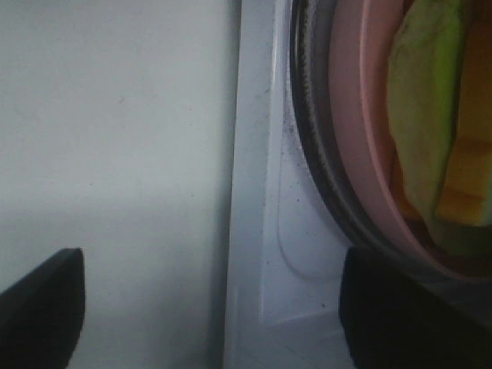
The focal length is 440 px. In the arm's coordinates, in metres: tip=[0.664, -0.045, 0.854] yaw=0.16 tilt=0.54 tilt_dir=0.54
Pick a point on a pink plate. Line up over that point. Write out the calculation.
Pink plate: at (366, 150)
Where the gripper would land: (99, 195)
Offset right in the image ≈ 0.088 m
Offset up in the image ≈ 0.026 m
Image right, in the arm's axes = (cos(yaw), sin(yaw)) = (cos(0.16), sin(0.16)) = (0.987, 0.159)
Image up, in the arm's axes = (-sin(yaw), cos(yaw)) = (-0.159, 0.987)
Move = offset right × image right + offset up × image up = 0.088 × (0.987, 0.159) + 0.026 × (-0.159, 0.987) = (0.083, 0.040) m
Target = tip + move = (0.664, -0.045) + (0.083, 0.040) = (0.747, -0.005) m
Distance to move = √(0.083² + 0.040²) = 0.092 m
Already lined up (within 0.02 m)? 0.092 ≥ 0.02, so no
